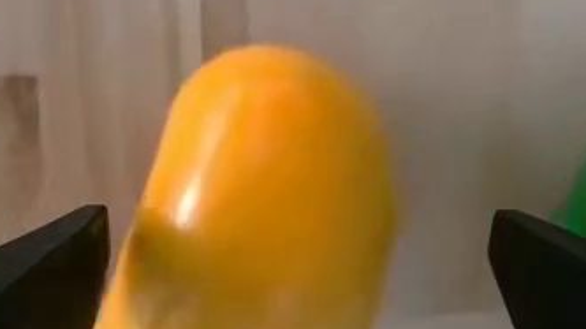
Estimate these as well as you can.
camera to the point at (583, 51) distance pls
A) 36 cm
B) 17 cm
B
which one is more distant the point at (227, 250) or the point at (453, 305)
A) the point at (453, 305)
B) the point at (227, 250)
A
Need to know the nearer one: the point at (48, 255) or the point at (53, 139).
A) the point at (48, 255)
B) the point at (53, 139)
A
